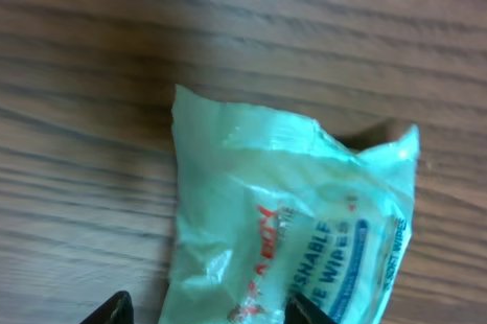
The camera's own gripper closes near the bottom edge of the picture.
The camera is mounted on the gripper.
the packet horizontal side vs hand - right
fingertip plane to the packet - 0.5 inches
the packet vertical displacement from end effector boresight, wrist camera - 1.1 inches up
